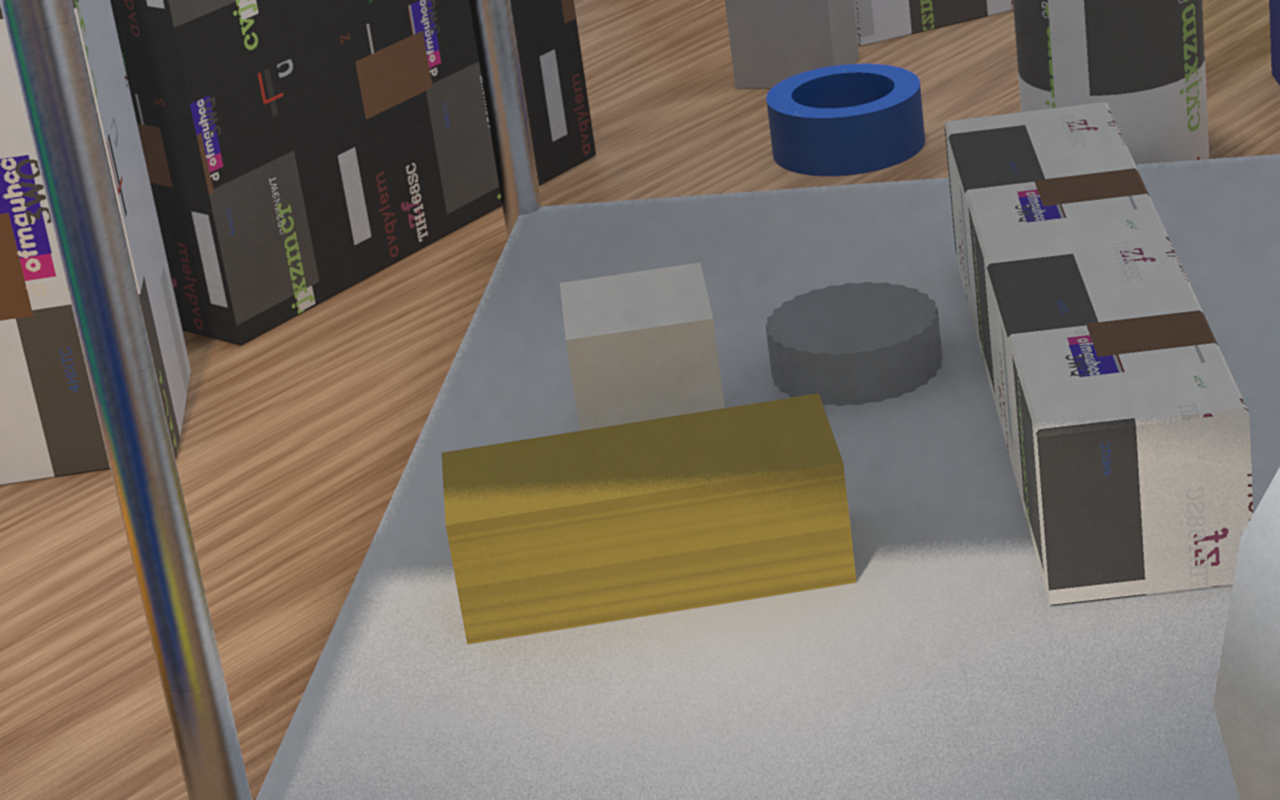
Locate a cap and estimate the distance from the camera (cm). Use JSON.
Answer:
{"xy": [854, 343], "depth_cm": 66.8}

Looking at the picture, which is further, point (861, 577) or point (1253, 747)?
point (861, 577)

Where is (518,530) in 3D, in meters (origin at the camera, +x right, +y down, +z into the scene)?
(-0.025, 0.027, 0.580)

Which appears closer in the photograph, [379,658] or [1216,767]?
[1216,767]

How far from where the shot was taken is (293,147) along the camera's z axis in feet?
2.595

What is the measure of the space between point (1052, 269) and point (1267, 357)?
70 millimetres

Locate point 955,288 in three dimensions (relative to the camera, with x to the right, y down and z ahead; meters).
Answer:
(0.082, -0.029, 0.723)

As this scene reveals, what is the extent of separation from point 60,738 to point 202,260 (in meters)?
0.209

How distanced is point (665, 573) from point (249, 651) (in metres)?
0.106

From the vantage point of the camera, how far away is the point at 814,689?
0.556 m

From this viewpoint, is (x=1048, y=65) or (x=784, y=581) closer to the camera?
(x=784, y=581)

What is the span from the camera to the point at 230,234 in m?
0.779

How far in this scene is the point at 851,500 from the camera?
626 mm

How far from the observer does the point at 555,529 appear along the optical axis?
580 mm

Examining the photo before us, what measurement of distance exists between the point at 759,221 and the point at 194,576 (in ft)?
1.025

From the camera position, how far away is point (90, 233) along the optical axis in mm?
471

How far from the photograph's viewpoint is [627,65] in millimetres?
970

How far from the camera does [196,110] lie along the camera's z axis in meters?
0.761

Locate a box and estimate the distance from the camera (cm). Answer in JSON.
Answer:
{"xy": [1097, 359], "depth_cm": 58.2}
